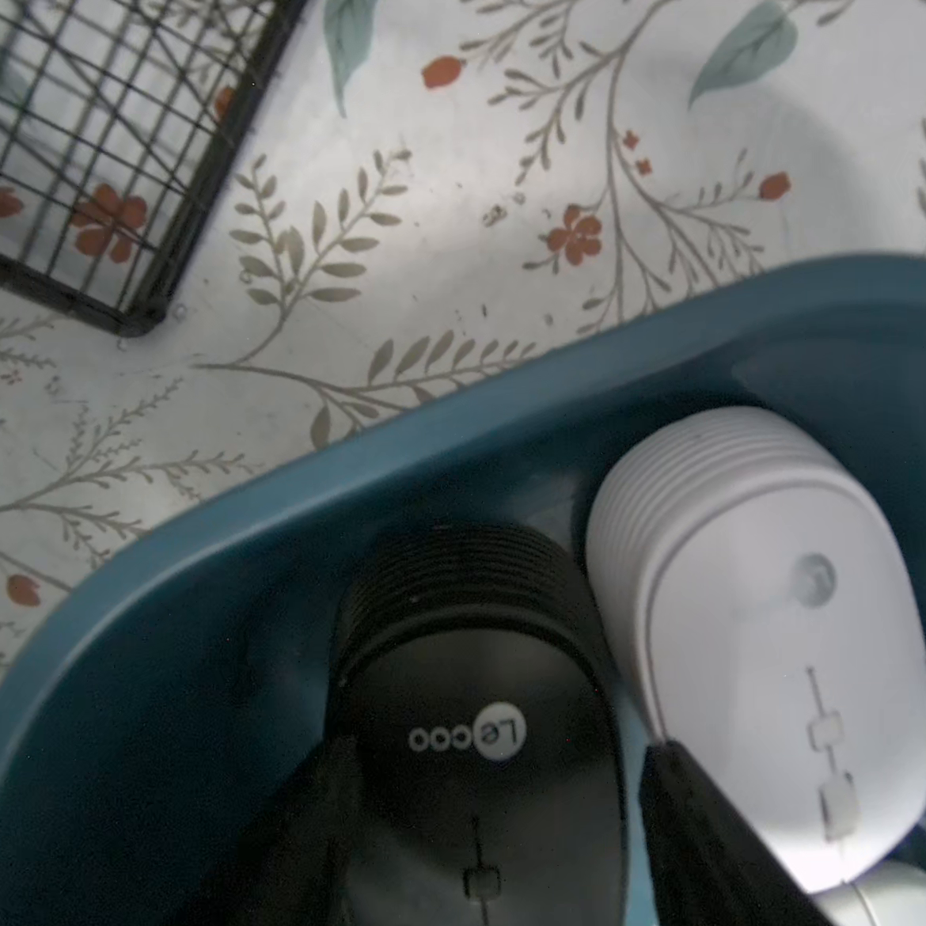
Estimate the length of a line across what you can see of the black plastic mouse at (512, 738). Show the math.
Real size ~ 4.2 cm
Edges: (358, 746), (617, 733)
Size in the image = sqrt((617 - 358)**2 + (746 - 733)**2) = 259 px
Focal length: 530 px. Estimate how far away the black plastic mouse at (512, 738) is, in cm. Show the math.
Distance = focal length * real size / size in the image = 530 * 4.2 / 259 = 8.6 cm
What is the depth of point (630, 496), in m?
0.11
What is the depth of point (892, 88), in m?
0.13
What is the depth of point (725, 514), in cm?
9.3
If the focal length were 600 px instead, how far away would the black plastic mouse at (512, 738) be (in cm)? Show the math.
Distance = focal length * real size / size in the image = 600 * 4.2 / 259 = 9.7 cm
